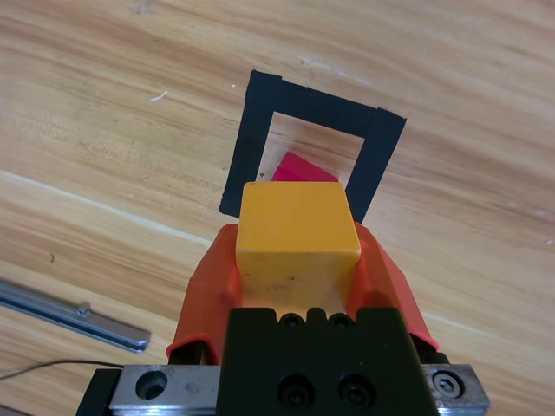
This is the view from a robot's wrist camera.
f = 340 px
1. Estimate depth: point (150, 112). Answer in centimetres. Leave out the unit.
23.7
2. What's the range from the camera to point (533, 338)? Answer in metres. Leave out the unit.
0.256
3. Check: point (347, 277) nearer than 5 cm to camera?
no
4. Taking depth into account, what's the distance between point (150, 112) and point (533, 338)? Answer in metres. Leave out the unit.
0.330
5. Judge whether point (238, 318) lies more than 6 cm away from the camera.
yes
